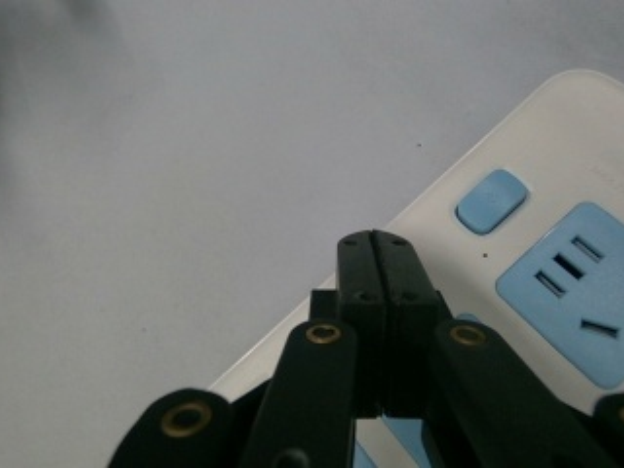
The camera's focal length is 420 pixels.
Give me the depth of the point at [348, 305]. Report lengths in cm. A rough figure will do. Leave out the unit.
8
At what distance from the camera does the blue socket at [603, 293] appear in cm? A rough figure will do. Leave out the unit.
10
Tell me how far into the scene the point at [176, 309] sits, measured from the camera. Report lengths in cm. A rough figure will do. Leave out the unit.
16
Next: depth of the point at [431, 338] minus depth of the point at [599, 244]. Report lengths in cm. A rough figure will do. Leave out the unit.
-3
